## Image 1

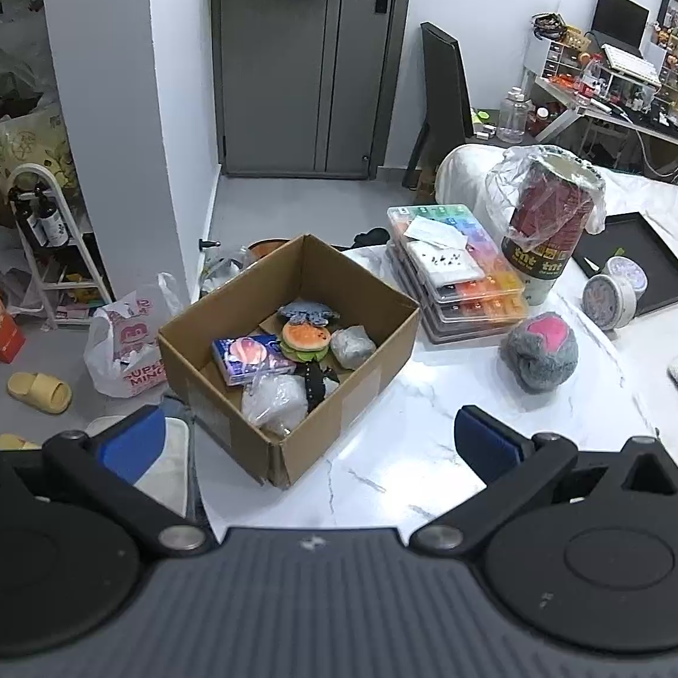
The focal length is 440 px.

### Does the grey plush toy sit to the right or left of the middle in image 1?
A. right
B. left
A

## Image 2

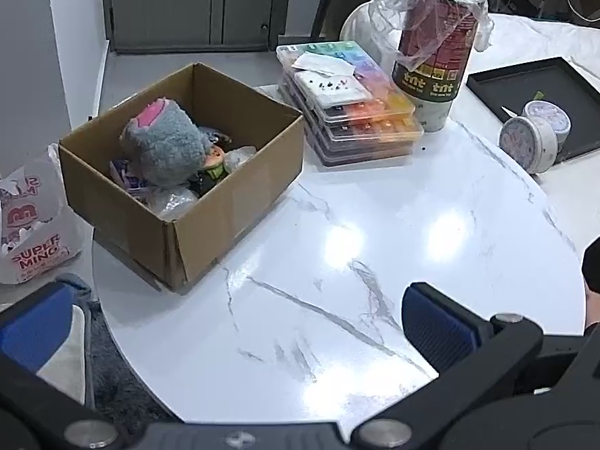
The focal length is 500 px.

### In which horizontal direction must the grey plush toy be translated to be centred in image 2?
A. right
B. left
A

